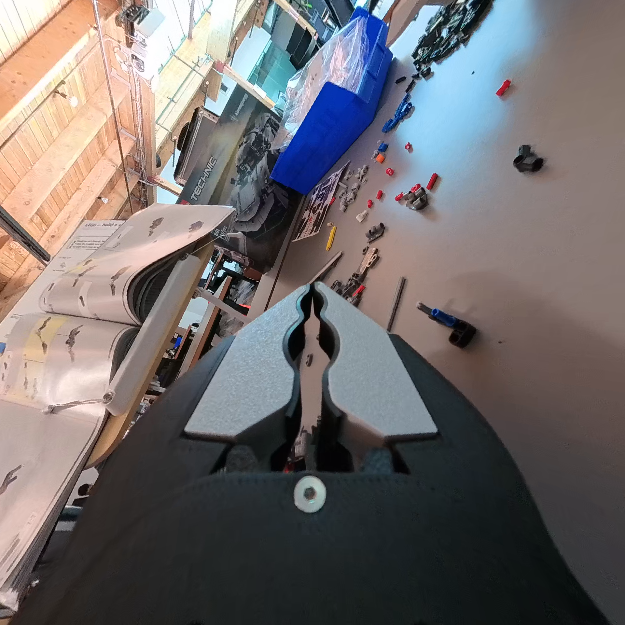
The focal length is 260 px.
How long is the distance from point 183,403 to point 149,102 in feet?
21.831

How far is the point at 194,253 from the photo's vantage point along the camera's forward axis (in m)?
0.385

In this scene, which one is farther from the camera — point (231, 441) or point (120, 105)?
point (120, 105)

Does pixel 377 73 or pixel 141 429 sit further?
pixel 377 73

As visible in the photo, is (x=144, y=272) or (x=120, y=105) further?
(x=120, y=105)

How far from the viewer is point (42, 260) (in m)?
4.004

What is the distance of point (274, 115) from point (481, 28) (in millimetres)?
540

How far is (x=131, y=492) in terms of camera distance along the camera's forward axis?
53 mm

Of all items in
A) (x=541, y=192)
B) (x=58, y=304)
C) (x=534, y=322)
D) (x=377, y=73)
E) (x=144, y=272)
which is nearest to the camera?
(x=534, y=322)

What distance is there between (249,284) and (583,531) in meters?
4.912

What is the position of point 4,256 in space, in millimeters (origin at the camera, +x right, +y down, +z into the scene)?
(-4588, -835, 3901)

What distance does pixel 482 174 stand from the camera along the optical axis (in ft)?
0.655

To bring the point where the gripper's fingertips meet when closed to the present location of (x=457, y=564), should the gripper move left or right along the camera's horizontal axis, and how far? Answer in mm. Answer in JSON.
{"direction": "right", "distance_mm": 23}

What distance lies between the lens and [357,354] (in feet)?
0.284

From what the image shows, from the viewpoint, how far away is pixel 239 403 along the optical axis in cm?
7.1

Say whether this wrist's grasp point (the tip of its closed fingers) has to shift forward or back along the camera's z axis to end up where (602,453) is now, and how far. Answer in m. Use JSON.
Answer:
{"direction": "back", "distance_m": 0.056}

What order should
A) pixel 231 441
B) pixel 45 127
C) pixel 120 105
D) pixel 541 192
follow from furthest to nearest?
pixel 120 105 > pixel 45 127 > pixel 541 192 > pixel 231 441

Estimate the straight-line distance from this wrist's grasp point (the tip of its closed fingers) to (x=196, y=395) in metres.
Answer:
0.093

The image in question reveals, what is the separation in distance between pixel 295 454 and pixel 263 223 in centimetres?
59.1

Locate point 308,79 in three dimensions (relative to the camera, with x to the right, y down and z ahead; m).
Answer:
(-0.009, -0.501, 0.565)

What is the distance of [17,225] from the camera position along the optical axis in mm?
3232

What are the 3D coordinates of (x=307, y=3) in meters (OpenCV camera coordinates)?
(-0.082, -5.380, 4.560)

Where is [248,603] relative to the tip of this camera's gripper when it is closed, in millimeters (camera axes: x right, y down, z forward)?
(-9, 57, -114)

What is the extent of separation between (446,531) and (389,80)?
65.7cm

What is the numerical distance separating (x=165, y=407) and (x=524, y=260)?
18.5 cm

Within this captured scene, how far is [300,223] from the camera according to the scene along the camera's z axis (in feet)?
2.044

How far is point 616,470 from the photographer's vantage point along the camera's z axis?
9.2 centimetres
